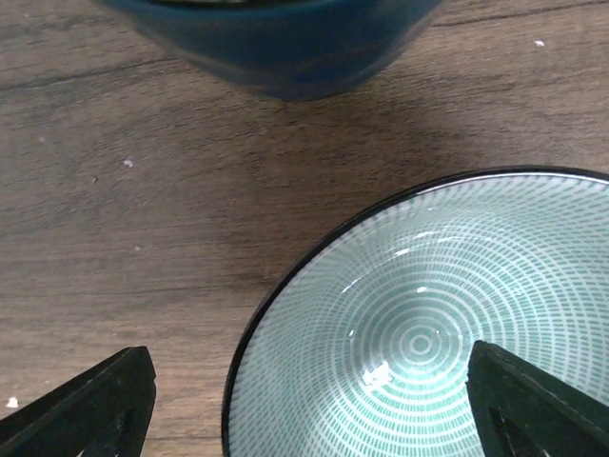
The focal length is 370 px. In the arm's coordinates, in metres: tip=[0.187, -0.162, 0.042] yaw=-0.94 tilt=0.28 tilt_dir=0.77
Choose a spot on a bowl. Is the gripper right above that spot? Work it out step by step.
Bowl: pixel (429, 332)
Where the gripper would land: (313, 330)
Error right in the image ≈ 0.041 m
Error up in the image ≈ -0.006 m
Image right, in the arm's axes = (cos(yaw), sin(yaw)) = (cos(-0.94), sin(-0.94)) = (0.590, -0.808)
Image up, in the arm's axes = (-sin(yaw), cos(yaw)) = (0.808, 0.590)
Move = error right · image right + error up · image up = 0.041 · (0.590, -0.808) + (-0.006) · (0.808, 0.590) = (0.019, -0.037) m
New position = tip + move = (0.187, -0.162) + (0.019, -0.037) = (0.206, -0.199) m
Distance to move = √(0.019² + (-0.037)²) = 0.042 m
Lined up (within 0.02 m)? 0.042 ≥ 0.02, so no
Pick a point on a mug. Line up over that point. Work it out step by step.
Mug: pixel (275, 43)
Where the gripper would land: (313, 330)
Error right in the image ≈ -0.011 m
Error up in the image ≈ 0.087 m
Image right, in the arm's axes = (cos(yaw), sin(yaw)) = (cos(-0.94), sin(-0.94)) = (0.590, -0.808)
Image up, in the arm's axes = (-sin(yaw), cos(yaw)) = (0.808, 0.590)
Move = error right · image right + error up · image up = -0.011 · (0.590, -0.808) + 0.087 · (0.808, 0.590) = (0.064, 0.060) m
New position = tip + move = (0.187, -0.162) + (0.064, 0.060) = (0.251, -0.102) m
Distance to move = √(0.064² + 0.060²) = 0.088 m
Already lined up (within 0.02 m)? 0.088 ≥ 0.02, so no
